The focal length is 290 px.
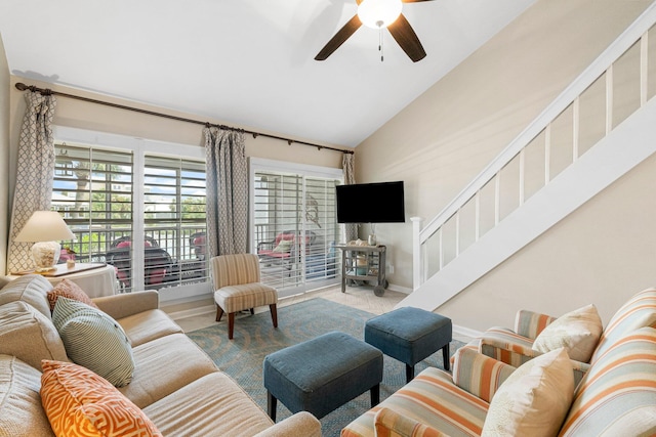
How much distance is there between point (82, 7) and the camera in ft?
6.87

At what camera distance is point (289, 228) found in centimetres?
422

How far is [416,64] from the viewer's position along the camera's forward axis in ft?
11.8

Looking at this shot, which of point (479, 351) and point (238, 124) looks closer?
point (479, 351)

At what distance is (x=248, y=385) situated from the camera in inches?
82.0

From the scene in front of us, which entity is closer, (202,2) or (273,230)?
(202,2)

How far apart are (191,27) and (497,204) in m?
3.08

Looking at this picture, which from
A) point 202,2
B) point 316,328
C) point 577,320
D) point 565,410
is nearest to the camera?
point 565,410

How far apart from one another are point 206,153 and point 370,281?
3.00m

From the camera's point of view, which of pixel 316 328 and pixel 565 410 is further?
pixel 316 328

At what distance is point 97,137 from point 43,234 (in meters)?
1.10

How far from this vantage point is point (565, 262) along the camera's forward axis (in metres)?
2.26

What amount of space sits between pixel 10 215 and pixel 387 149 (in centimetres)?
440

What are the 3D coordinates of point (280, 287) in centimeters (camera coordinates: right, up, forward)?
(-68, -98, 411)

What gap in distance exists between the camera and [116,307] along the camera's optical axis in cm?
213

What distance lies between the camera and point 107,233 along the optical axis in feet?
9.36

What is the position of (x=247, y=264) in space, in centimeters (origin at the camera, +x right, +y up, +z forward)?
(-92, -53, 330)

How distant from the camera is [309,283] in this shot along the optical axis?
14.6ft

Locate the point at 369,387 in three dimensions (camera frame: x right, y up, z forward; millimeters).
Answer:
(233, -947, 1609)

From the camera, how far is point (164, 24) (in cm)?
235

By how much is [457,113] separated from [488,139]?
1.85 ft

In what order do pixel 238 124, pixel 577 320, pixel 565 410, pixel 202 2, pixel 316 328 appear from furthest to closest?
1. pixel 238 124
2. pixel 316 328
3. pixel 202 2
4. pixel 577 320
5. pixel 565 410

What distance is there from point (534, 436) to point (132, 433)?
3.27ft
